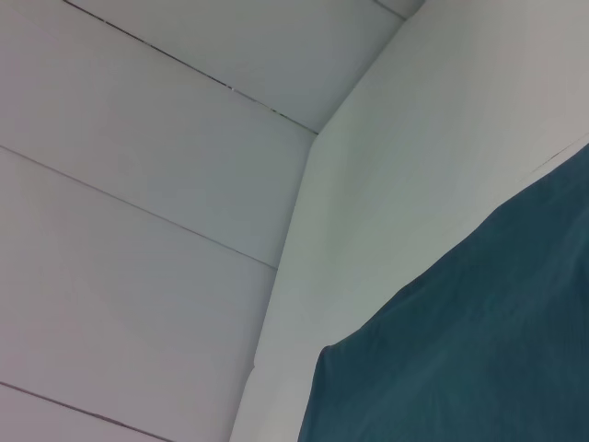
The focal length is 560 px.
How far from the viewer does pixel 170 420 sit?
3.107 ft

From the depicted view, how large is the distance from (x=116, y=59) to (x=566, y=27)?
0.94m

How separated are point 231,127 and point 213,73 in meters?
0.13

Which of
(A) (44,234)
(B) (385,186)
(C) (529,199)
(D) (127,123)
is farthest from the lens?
(D) (127,123)

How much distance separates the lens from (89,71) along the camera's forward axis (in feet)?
3.82

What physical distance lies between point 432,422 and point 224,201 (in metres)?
0.79

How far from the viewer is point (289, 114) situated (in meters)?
1.33

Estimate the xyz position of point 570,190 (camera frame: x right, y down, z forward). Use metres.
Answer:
(0.203, -0.025, 0.423)

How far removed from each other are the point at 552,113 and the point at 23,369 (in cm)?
82.6

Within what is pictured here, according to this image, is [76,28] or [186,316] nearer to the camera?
[186,316]

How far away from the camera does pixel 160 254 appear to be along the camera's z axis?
3.487ft

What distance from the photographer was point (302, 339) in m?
0.84

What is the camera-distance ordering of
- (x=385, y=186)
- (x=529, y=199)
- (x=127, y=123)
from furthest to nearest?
(x=127, y=123) → (x=385, y=186) → (x=529, y=199)

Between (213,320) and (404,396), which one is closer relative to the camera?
(404,396)

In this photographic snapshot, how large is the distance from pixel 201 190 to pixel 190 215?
6.6cm

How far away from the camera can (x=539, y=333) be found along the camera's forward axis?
387 mm

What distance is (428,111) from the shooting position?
76.5 centimetres

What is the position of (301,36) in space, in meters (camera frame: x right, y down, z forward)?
(0.003, -0.383, 1.149)

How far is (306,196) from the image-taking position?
3.900ft

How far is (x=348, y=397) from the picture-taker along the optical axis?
0.61m

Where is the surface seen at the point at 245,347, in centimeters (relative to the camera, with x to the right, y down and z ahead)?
(-10.4, 23.7, 105.8)

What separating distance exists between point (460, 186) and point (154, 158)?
733 millimetres

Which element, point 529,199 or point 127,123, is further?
point 127,123
